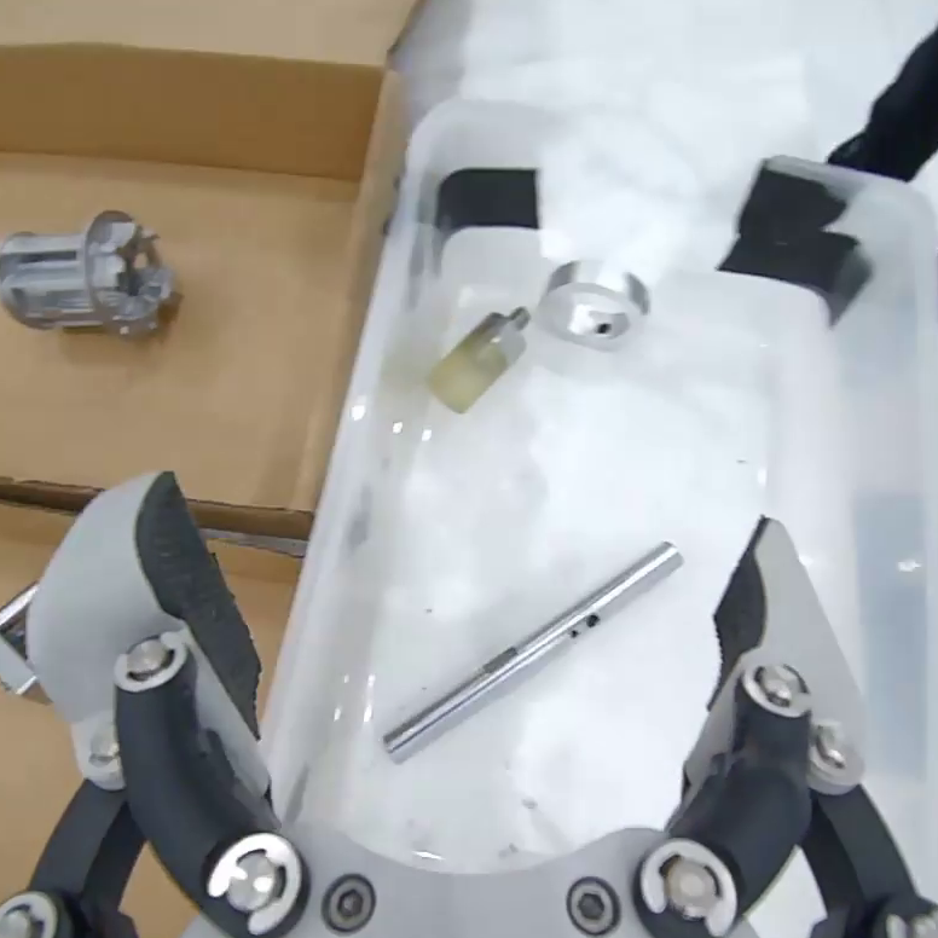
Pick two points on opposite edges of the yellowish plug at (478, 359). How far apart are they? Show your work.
Real size ≈ 6.5 cm
Opposite edges: (438, 401), (526, 309)
Size in pixels = √((526 − 438)² + (401 − 309)²) = 127 px
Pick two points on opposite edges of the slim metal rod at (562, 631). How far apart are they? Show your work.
Real size ≈ 15.6 cm
Opposite edges: (388, 751), (679, 551)
Size in pixels = √((679 − 388)² + (751 − 551)²) = 353 px
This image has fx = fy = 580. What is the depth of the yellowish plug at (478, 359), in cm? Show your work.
Distance = focal length × real size / size in pixels = 580 × 6.5 / 127 = 29.7 cm
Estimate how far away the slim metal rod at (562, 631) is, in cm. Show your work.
Distance = focal length × real size / size in pixels = 580 × 15.6 / 353 = 25.6 cm
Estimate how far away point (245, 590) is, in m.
0.257
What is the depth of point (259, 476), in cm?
27.4
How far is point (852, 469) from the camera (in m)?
0.286
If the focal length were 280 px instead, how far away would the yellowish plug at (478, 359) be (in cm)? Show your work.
Distance = focal length × real size / size in pixels = 280 × 6.5 / 127 = 14.3 cm
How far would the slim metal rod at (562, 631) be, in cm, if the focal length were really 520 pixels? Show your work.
Distance = focal length × real size / size in pixels = 520 × 15.6 / 353 = 23.0 cm
